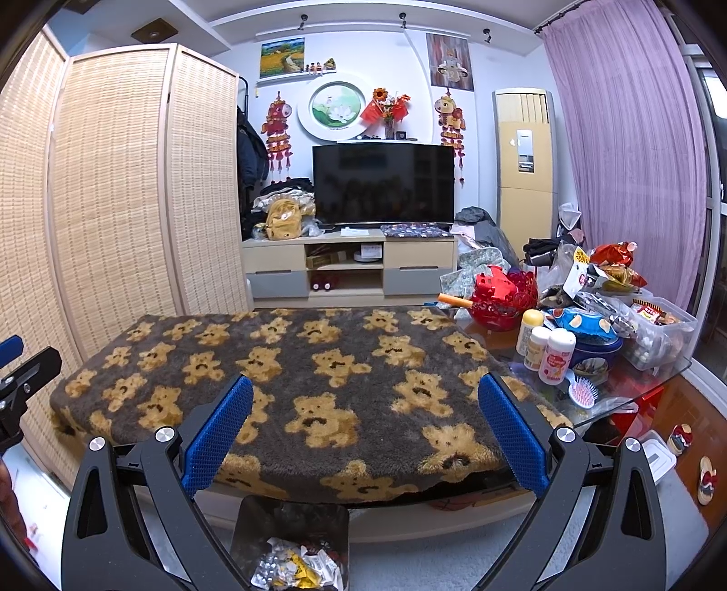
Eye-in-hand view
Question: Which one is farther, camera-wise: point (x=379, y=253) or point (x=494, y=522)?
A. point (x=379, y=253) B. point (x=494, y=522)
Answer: A.

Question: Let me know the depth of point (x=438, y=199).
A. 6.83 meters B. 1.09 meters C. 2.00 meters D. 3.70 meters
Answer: C.

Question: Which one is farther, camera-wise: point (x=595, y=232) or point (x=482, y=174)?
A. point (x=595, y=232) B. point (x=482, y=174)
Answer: B.

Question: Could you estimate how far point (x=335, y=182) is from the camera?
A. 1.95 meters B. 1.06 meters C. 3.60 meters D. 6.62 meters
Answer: A.

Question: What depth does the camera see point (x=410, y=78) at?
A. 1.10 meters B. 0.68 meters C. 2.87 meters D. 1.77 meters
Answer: D.

